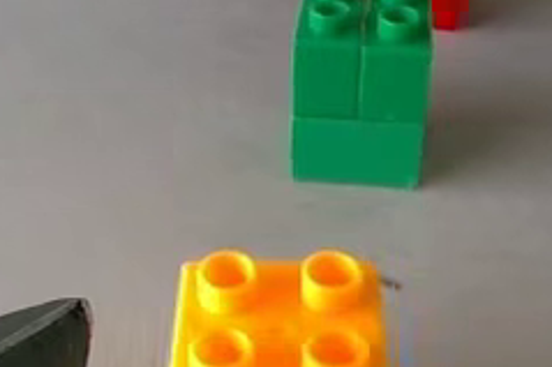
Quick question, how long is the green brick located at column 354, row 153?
3.1 centimeters

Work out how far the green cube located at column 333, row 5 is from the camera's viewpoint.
20.6 centimeters

